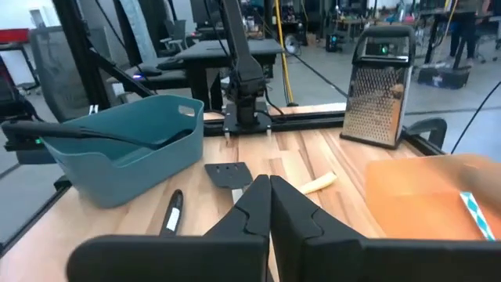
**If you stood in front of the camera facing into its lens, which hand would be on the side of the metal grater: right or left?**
Left.

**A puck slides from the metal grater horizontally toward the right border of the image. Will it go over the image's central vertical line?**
No.

